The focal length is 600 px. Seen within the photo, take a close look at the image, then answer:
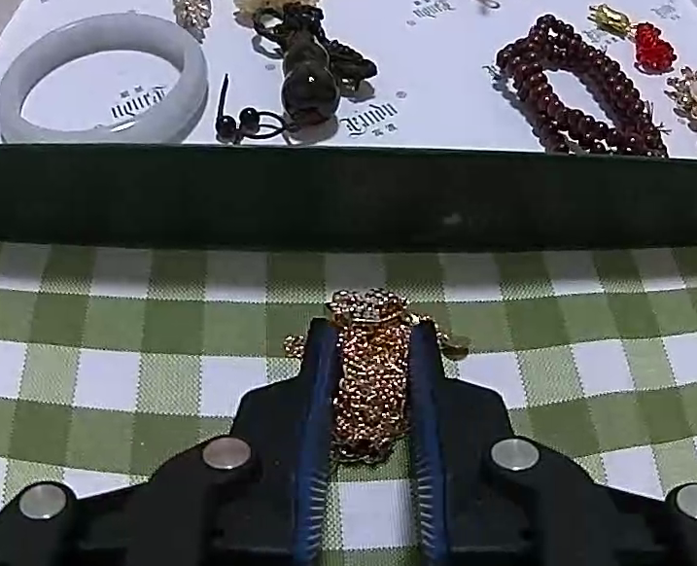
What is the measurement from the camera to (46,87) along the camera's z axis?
0.559 ft

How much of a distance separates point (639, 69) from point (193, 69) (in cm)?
16.7

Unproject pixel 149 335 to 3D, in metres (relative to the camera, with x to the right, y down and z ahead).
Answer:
(-0.045, 0.013, 0.131)

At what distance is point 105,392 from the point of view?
0.123 metres

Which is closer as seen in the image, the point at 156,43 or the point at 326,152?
the point at 326,152

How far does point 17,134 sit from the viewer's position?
152 mm

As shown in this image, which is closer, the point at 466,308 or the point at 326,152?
the point at 326,152

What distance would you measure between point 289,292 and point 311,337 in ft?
0.103

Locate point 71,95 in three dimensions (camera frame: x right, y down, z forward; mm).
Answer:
(-89, -57, 169)

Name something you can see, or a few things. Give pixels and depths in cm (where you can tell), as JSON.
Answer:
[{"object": "gold chain necklace", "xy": [370, 377]}, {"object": "pale jade bangle", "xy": [103, 81]}, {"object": "dark bead pendant", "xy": [307, 71], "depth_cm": 16.2}, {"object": "dark red bead bracelet", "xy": [579, 86]}]

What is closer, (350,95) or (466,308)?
(466,308)

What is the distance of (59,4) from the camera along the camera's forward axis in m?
0.199

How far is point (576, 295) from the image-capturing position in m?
0.146

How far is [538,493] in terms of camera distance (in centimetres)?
6.9

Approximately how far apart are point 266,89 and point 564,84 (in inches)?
4.07

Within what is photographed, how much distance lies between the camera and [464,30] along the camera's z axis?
206mm

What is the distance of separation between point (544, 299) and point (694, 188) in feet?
0.159

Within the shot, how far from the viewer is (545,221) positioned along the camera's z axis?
0.142 meters
